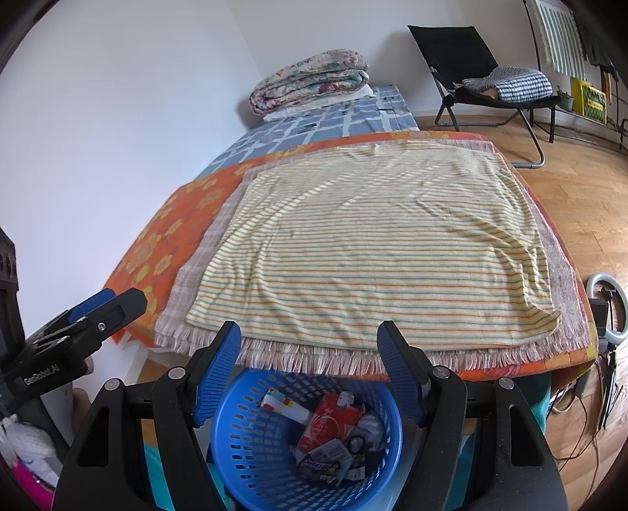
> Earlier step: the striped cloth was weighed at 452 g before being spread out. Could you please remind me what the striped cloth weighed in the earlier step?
The striped cloth weighed 452 g.
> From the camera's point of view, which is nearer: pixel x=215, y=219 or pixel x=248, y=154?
The closer one is pixel x=215, y=219.
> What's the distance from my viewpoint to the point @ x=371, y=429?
I'd estimate 353 mm.
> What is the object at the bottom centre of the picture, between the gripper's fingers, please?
It is a blue plastic basket with assorted items inside.
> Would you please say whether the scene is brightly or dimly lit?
Brightly lit.
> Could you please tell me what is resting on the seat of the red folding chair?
The chair is black; a checked cloth.
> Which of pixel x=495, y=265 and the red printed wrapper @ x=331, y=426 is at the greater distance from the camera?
My answer is the red printed wrapper @ x=331, y=426.
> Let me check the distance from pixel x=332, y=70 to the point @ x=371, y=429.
approx 1499 mm
